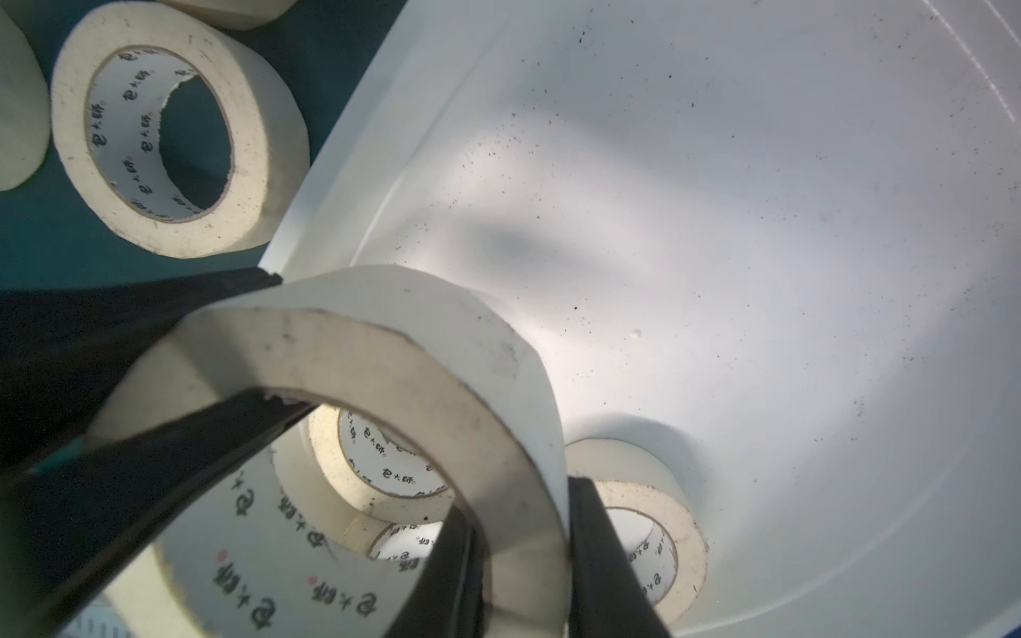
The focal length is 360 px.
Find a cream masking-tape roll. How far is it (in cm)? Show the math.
Location: (136, 47)
Endpoints: (116, 233), (225, 35)
Span in pixels = √((225 - 116)² + (233 - 35)²) = 226 px
Real span ≈ 11.7 cm
Distance from the camera = focal length × real span / span in pixels = 360 × 11.7 / 226 = 18.6 cm
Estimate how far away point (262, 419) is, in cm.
7.0
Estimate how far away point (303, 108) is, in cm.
20.7
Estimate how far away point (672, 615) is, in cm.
23.0
